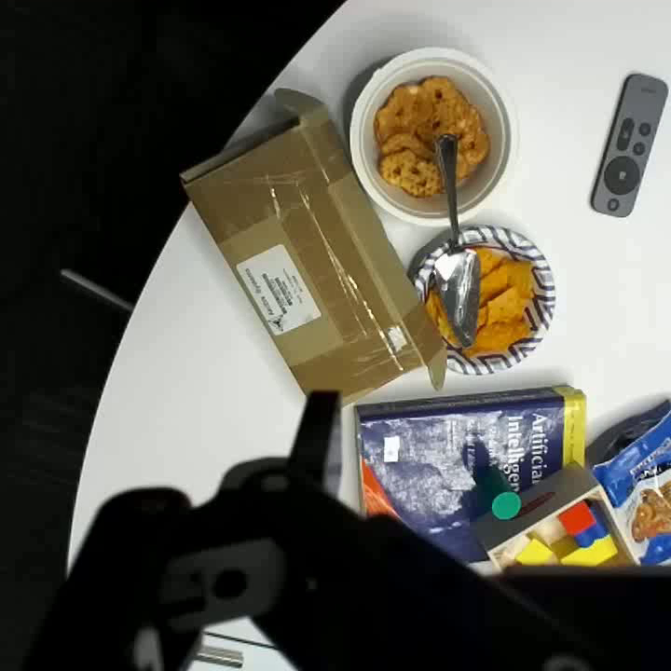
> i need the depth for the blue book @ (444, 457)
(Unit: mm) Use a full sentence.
The blue book @ (444, 457) is at a depth of 715 mm.
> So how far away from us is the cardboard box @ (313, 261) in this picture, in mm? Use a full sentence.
Measured from the camera, the cardboard box @ (313, 261) is 622 mm away.
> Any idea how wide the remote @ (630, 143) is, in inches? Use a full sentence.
From the image, the width of the remote @ (630, 143) is estimated at 1.9 in.
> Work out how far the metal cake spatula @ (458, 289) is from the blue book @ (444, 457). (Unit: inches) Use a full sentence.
The vector from the metal cake spatula @ (458, 289) to the blue book @ (444, 457) has a length of 6.9 in.
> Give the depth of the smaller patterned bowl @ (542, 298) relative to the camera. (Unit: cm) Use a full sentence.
The range from the camera to the smaller patterned bowl @ (542, 298) is 70.3 cm.
